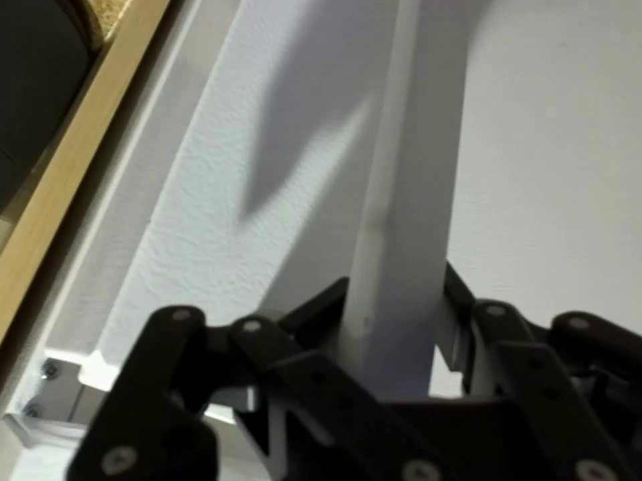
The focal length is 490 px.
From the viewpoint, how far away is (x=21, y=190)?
41.7 centimetres

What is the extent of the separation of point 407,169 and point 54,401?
198mm

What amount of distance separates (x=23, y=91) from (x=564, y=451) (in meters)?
0.445

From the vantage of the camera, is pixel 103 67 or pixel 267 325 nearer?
pixel 267 325

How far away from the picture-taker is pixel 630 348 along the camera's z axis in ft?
0.367

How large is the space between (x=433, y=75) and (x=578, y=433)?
0.111 meters

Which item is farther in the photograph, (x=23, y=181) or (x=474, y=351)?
(x=23, y=181)

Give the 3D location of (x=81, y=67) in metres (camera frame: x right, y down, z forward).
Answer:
(-0.219, -0.158, 0.439)

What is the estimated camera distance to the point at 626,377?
10.6cm

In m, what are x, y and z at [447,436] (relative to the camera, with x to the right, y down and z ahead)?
(0.019, 0.030, 0.076)

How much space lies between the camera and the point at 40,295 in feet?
0.821

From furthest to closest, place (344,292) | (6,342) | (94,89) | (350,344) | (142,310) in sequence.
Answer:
1. (94,89)
2. (6,342)
3. (142,310)
4. (344,292)
5. (350,344)

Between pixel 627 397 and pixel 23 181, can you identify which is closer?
pixel 627 397

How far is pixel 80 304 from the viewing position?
0.609 feet

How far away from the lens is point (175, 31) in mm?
309

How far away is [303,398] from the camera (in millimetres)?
87

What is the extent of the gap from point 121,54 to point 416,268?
0.797ft

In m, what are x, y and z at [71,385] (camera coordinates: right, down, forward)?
(-0.120, 0.070, 0.231)

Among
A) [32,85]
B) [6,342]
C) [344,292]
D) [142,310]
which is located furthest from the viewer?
[32,85]

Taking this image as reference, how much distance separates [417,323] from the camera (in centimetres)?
13.0

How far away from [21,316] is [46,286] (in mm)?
18

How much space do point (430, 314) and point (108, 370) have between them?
117 millimetres

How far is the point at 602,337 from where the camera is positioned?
11.6 cm
